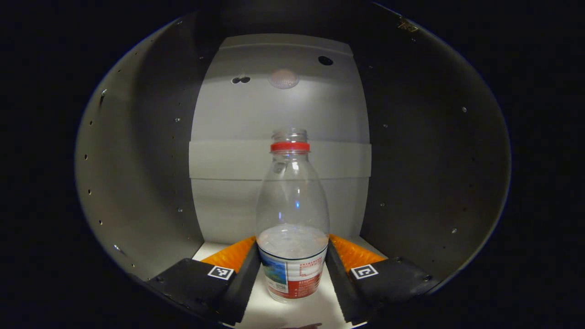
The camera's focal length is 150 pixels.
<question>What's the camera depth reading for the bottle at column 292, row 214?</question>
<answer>~101 mm</answer>
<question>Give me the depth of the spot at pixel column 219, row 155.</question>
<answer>~224 mm</answer>
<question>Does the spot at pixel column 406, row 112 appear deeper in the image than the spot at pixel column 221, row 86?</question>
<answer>no</answer>
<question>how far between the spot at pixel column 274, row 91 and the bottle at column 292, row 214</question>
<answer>~231 mm</answer>
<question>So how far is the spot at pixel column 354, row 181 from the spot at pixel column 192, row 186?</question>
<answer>~308 mm</answer>
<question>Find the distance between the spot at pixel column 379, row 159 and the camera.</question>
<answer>~235 mm</answer>
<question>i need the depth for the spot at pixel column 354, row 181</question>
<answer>~259 mm</answer>
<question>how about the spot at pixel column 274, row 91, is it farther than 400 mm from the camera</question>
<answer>no</answer>
